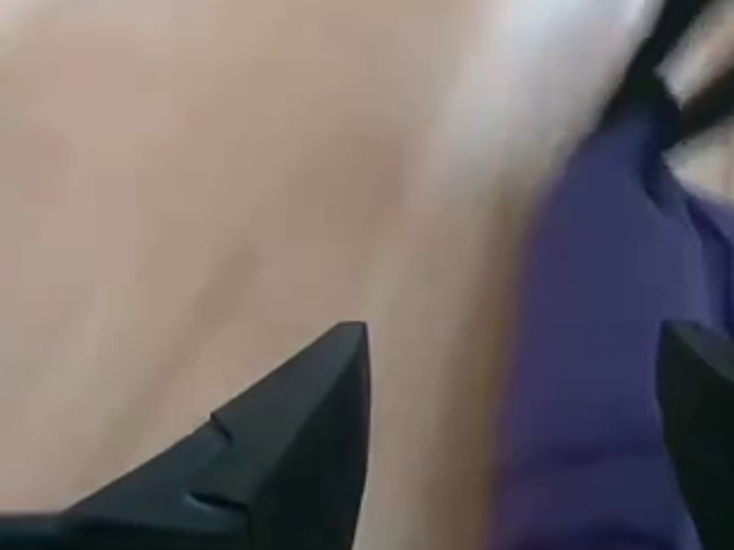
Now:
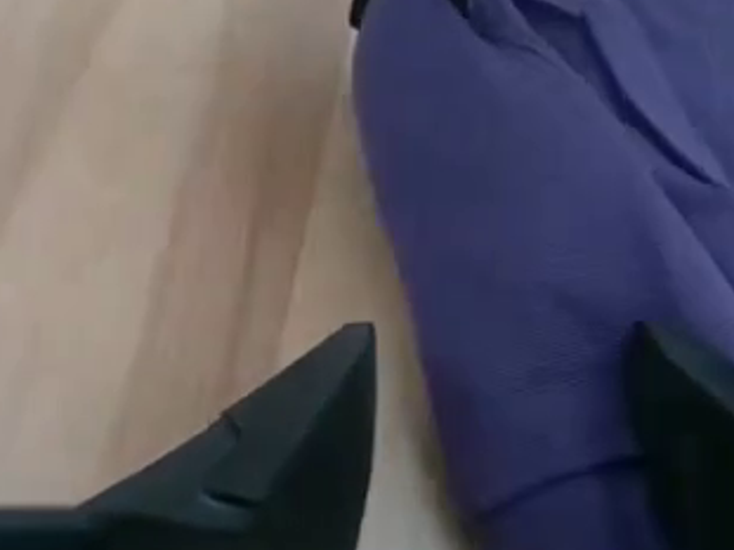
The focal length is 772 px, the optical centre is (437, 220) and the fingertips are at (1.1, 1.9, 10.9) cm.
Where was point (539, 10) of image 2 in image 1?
[702, 220]
